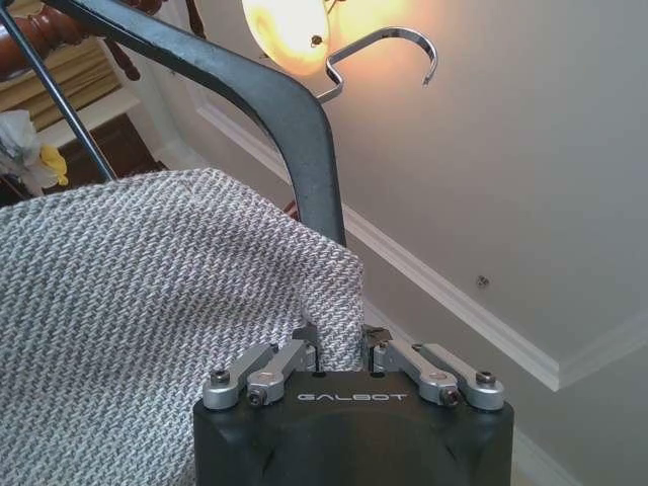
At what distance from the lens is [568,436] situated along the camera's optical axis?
2.694 metres

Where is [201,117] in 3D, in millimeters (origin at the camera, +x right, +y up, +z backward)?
(-1227, 1339, -4129)

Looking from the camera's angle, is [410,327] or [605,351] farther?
[410,327]

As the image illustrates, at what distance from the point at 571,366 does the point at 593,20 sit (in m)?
1.898

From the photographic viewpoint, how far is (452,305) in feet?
9.145

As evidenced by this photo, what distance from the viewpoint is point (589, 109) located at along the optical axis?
1.426 m

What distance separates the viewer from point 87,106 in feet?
14.491

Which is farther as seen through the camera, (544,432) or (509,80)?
(544,432)

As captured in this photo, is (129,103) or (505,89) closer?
(505,89)

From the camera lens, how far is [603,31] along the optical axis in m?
1.255

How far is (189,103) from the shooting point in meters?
4.123

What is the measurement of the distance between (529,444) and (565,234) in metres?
2.181

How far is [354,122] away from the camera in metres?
2.477

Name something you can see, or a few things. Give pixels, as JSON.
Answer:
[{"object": "knit", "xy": [151, 273]}]

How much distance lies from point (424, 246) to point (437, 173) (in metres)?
0.702

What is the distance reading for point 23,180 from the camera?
2.908 metres

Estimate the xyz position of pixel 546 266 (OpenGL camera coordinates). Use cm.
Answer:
(118.3, -11.0, -205.1)

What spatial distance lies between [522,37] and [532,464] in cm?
312.7
